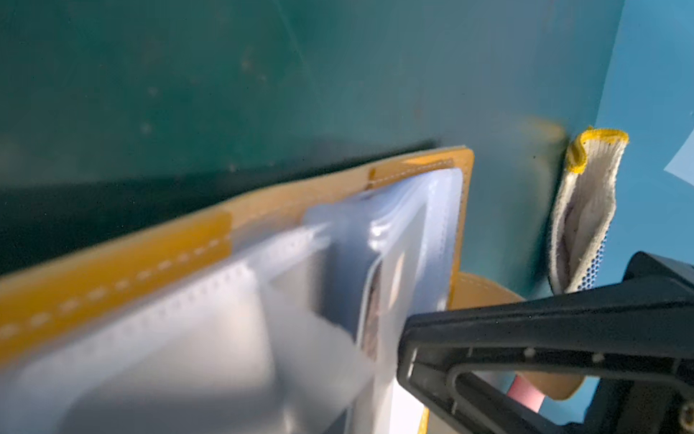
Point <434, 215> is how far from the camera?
roughly 0.136 m
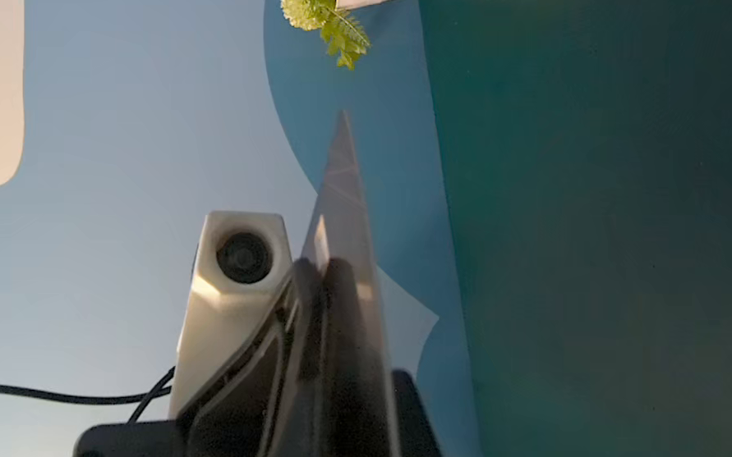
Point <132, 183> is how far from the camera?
roughly 0.682 m
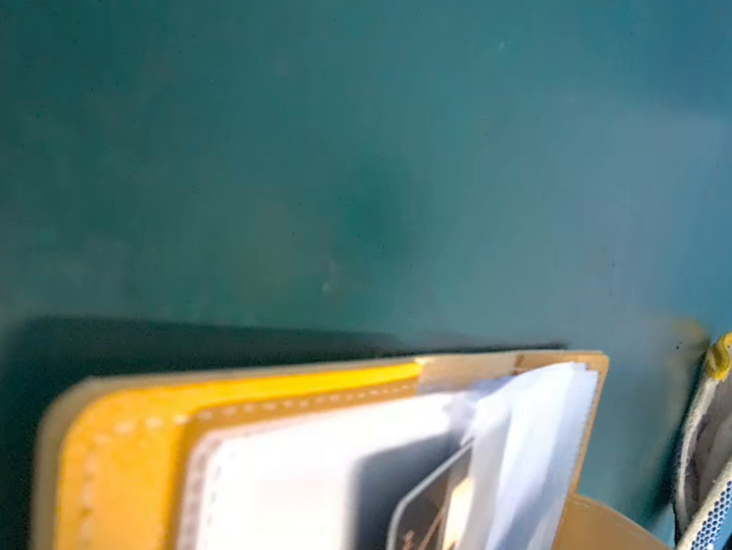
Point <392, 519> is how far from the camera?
roughly 0.087 m
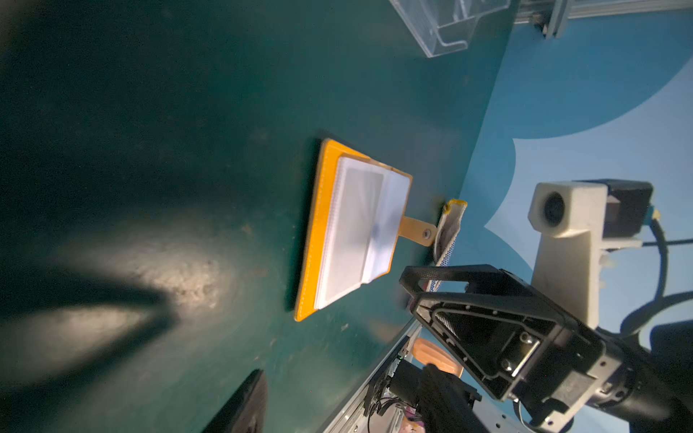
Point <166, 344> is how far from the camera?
roughly 0.093 m
